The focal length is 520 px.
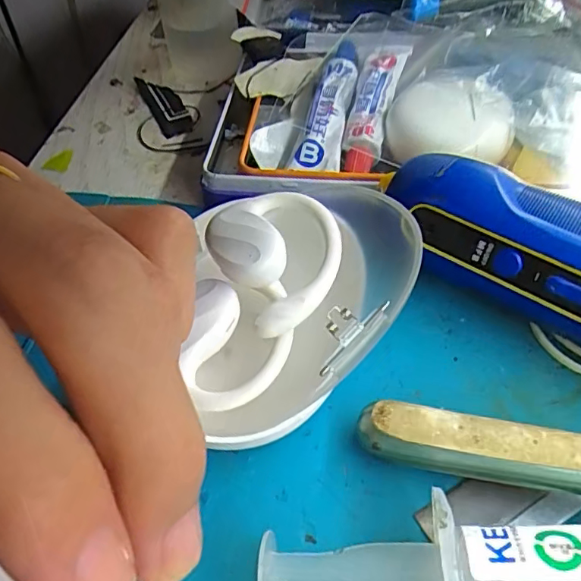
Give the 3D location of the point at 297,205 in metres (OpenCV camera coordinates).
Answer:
(0.002, -0.027, 0.165)

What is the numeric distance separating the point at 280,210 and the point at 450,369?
0.071 meters

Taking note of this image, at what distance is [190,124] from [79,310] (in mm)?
181

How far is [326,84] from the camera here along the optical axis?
215 millimetres

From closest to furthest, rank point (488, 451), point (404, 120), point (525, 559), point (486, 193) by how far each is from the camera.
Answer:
point (525, 559)
point (488, 451)
point (486, 193)
point (404, 120)

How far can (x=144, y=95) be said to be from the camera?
258 mm

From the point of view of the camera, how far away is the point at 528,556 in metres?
0.097

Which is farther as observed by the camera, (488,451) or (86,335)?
(488,451)

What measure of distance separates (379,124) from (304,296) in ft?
0.322

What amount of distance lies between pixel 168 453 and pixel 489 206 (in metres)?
0.104

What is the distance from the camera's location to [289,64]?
0.238 m

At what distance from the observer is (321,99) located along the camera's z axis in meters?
0.211

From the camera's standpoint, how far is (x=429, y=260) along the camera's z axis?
15.3 cm

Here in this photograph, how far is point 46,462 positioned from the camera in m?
0.066

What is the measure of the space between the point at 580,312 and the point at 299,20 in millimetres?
193

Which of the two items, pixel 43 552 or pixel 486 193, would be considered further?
pixel 486 193

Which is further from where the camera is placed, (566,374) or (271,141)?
(271,141)

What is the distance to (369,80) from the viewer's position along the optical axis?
21.8 cm

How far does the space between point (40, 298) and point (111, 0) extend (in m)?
0.598

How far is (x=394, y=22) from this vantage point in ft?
0.802

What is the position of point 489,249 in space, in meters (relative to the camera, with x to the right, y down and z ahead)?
(0.054, -0.011, 0.142)

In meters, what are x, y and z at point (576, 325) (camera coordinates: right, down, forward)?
(0.074, 0.009, 0.135)

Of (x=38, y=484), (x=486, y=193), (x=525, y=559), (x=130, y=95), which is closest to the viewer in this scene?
(x=38, y=484)
